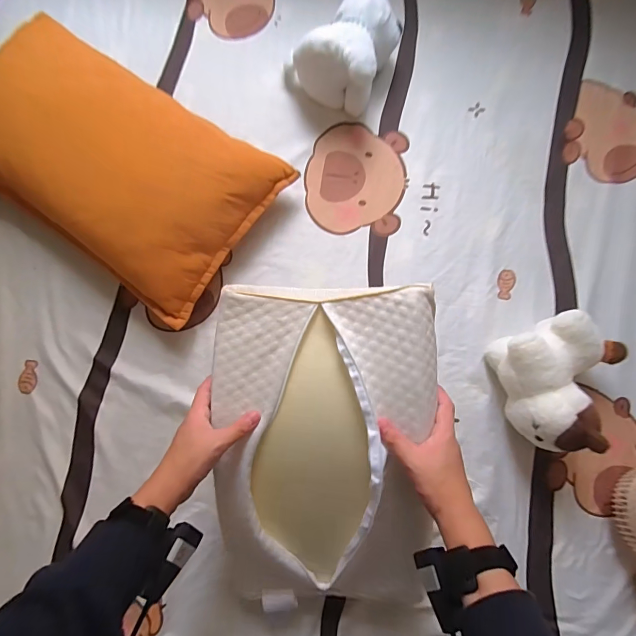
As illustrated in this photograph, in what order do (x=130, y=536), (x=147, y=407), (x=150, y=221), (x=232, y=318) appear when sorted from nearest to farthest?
(x=130, y=536) → (x=232, y=318) → (x=150, y=221) → (x=147, y=407)

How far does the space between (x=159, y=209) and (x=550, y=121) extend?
0.729m

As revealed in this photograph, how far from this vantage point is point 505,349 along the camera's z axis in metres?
0.603

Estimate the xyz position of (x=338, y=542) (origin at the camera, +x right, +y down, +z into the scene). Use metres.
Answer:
(0.029, 0.311, 0.541)

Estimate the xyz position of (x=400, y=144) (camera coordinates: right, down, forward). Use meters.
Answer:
(0.159, -0.333, 0.708)

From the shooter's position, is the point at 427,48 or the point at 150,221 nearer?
the point at 150,221

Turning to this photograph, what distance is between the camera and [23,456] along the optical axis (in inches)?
25.11

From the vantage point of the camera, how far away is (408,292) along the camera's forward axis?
44.8 cm

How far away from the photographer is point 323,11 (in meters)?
0.737

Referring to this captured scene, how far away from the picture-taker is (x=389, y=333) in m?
0.450

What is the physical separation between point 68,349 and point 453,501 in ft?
2.099

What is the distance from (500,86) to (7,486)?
1117 millimetres

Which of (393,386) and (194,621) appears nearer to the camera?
(393,386)

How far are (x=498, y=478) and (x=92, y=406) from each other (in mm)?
687

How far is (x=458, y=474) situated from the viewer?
0.423 meters

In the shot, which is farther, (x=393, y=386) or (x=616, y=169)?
(x=616, y=169)

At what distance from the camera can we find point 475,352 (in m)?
0.659

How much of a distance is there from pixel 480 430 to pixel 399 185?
1.509ft

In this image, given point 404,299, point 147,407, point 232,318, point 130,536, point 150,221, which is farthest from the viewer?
point 147,407

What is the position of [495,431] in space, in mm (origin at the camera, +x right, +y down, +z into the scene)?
(302, 190, 642)

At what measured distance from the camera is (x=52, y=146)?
60.7cm

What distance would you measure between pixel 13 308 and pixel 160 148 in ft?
1.242

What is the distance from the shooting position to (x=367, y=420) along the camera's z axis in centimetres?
43.6
